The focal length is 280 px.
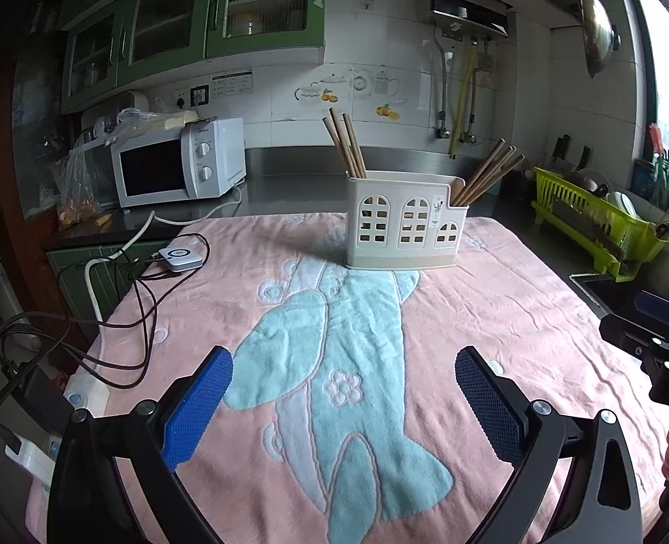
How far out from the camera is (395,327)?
1.064 feet

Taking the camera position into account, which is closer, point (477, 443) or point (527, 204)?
point (477, 443)

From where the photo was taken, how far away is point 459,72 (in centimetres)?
87.9

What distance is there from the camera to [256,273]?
0.421 metres

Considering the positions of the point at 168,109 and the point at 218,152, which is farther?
the point at 168,109

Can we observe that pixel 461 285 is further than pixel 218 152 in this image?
No

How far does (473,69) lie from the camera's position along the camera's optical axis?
0.831m

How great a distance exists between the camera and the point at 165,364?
0.845ft

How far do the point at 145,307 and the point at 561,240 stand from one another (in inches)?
39.97

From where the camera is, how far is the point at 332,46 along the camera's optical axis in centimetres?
83.6

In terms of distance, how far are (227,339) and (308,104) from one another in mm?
1006

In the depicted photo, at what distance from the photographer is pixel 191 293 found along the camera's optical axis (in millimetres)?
372

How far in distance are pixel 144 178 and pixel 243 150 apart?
0.399 meters

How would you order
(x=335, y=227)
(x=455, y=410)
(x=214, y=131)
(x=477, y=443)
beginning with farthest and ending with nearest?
1. (x=214, y=131)
2. (x=335, y=227)
3. (x=455, y=410)
4. (x=477, y=443)

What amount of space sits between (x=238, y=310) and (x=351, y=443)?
0.219 meters

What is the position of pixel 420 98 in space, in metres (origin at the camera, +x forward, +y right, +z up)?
(0.960, 0.358, 0.733)

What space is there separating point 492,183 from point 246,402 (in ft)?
1.409

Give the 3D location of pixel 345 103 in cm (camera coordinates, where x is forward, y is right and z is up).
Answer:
(97.4, 4.1, 67.9)

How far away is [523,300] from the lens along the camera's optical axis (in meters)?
0.358

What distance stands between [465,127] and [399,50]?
1.464ft

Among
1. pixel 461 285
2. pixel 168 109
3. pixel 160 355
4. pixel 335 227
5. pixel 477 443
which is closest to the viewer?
pixel 477 443

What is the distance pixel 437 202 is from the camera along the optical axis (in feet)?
1.251

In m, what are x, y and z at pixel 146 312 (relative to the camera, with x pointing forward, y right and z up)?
(0.326, -0.269, -0.058)
